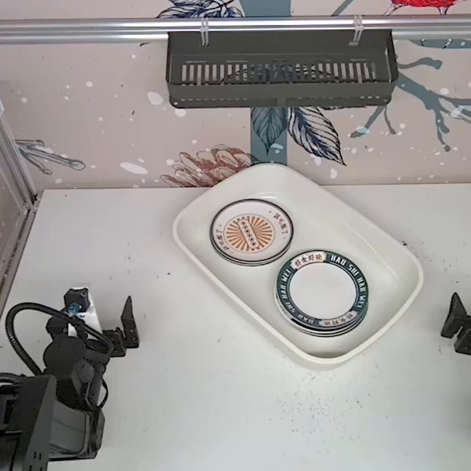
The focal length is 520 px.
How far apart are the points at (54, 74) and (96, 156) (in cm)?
21.9
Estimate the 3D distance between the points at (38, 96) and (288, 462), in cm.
86.6
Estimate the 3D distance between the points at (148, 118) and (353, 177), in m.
0.503
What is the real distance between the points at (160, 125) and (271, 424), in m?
0.665
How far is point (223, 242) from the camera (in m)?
1.110
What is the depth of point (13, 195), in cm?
123.5
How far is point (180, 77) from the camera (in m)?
0.945
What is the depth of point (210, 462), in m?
0.847
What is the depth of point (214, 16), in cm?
96.1
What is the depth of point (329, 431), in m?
0.873
